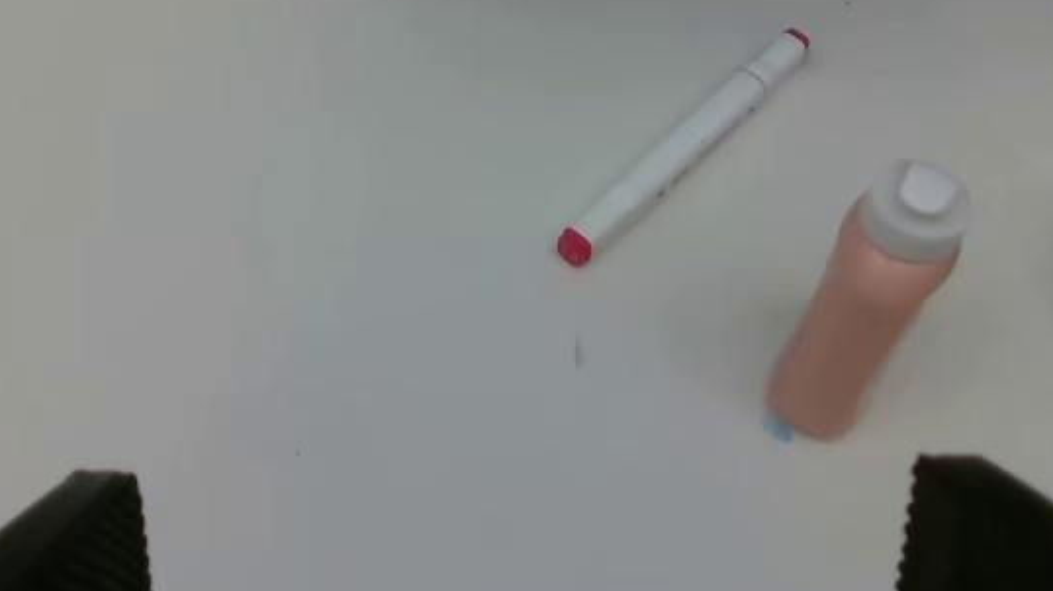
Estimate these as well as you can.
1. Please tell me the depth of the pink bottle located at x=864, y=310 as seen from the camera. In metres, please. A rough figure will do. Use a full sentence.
From where the picture was taken, the pink bottle located at x=864, y=310 is about 0.35 m away.
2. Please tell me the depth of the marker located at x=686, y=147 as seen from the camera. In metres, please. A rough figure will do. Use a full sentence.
From where the picture was taken, the marker located at x=686, y=147 is about 0.46 m away.
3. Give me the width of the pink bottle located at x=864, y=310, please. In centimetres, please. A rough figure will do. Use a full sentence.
The pink bottle located at x=864, y=310 is approximately 3 cm in width.
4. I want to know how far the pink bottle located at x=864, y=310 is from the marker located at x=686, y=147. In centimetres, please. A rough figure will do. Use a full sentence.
The real-world distance between the pink bottle located at x=864, y=310 and the marker located at x=686, y=147 is approximately 13 cm.
